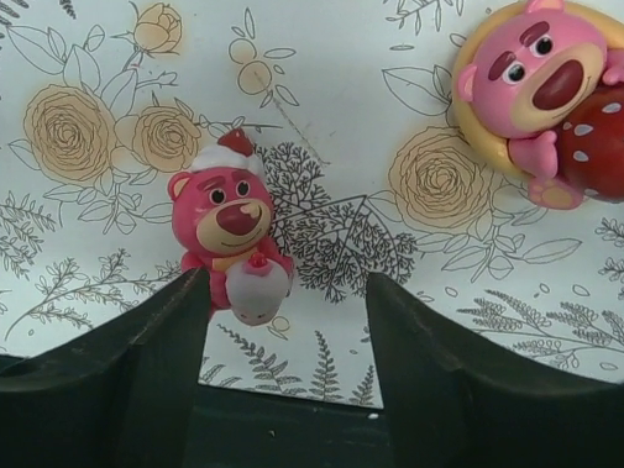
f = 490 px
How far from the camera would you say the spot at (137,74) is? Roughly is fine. ~18cm
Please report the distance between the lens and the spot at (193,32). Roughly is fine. ~17cm
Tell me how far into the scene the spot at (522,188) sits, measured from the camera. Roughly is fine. ~18cm
